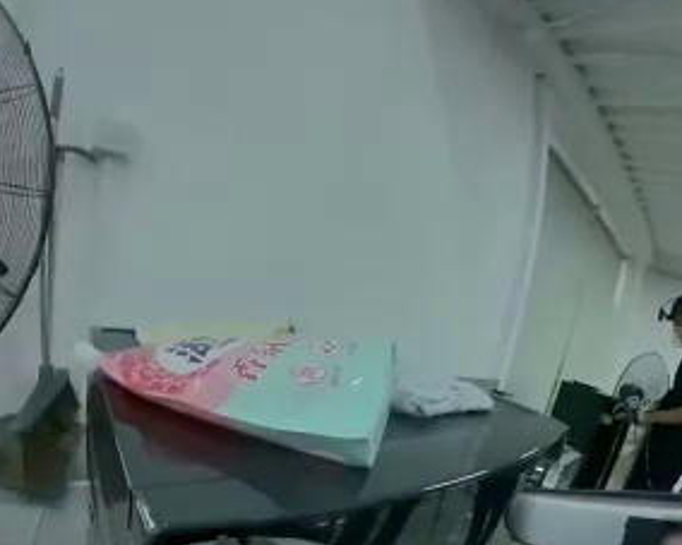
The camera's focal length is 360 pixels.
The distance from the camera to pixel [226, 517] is 0.142 metres.
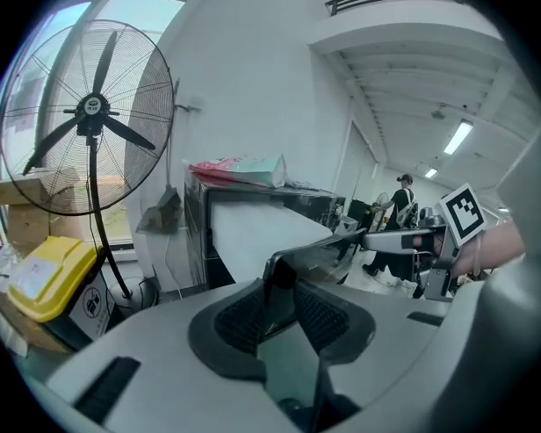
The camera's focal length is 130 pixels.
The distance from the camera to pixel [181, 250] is 0.689 metres.
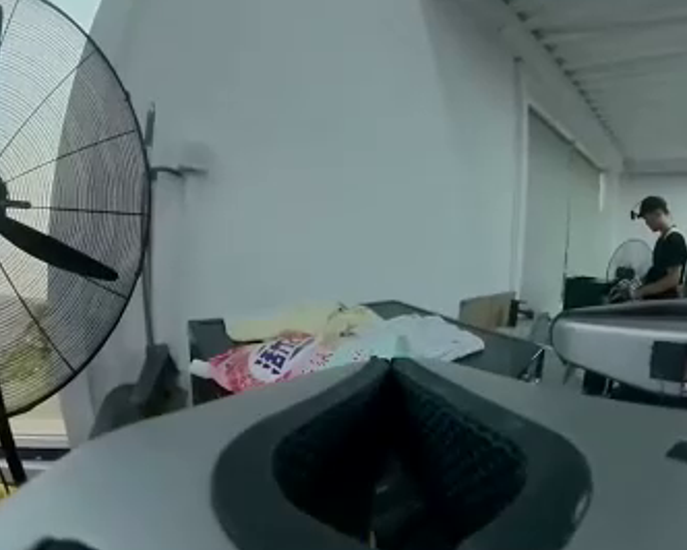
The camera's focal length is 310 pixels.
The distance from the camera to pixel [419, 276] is 1.395 metres.
